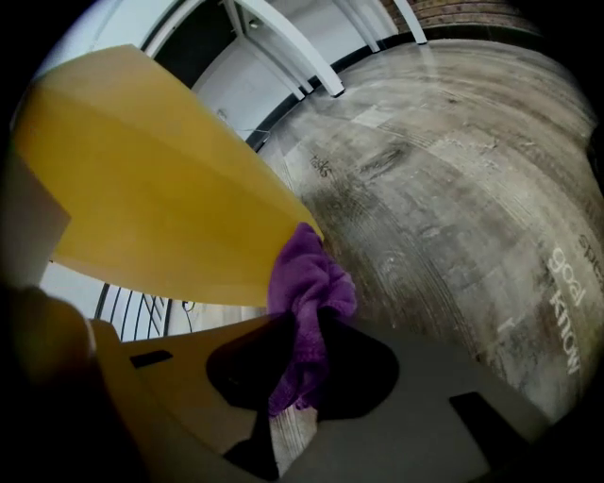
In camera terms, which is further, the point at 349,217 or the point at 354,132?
the point at 354,132

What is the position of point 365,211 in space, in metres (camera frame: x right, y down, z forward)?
(0.073, -0.038, 0.166)

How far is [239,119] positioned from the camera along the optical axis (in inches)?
34.66

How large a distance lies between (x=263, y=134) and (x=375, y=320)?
1389 millimetres

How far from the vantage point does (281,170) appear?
0.398 m

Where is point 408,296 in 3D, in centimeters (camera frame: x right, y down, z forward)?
(9.0, 4.8, 10.5)

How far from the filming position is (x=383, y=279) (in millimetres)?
126

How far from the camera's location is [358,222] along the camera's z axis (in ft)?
0.550

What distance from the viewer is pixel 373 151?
0.193 metres

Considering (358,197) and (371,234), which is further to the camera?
(358,197)

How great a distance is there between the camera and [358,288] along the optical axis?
0.139 metres

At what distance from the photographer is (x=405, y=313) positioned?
0.333 feet

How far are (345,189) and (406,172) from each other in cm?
8.6

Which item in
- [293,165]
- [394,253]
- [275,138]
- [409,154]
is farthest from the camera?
[275,138]

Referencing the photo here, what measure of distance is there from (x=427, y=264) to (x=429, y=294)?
2.7 centimetres

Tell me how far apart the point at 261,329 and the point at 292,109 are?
4.479ft

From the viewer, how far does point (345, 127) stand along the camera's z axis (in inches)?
10.75

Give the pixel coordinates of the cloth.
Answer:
(307, 279)
